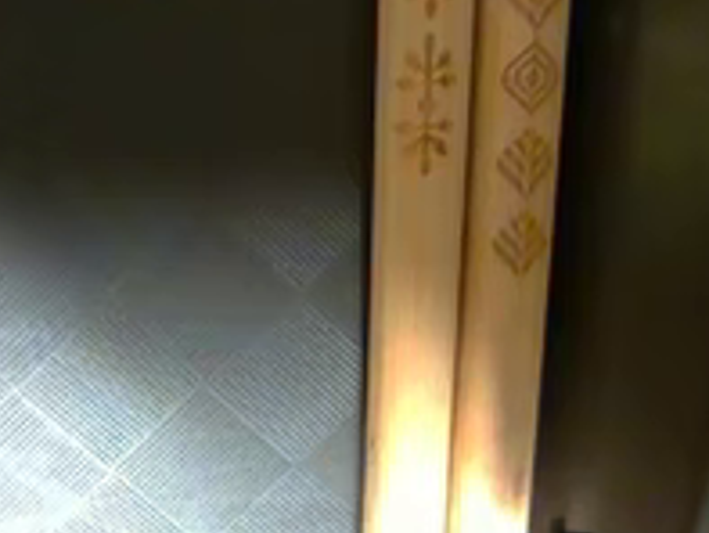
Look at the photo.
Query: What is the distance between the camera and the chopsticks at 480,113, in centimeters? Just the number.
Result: 10.5
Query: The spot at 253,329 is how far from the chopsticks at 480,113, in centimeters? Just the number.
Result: 2.8
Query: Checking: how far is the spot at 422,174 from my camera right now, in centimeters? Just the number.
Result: 10.7
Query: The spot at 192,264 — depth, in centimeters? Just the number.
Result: 10.9
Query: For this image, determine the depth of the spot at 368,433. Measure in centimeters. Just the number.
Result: 11.7
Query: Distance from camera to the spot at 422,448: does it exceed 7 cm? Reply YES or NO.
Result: YES
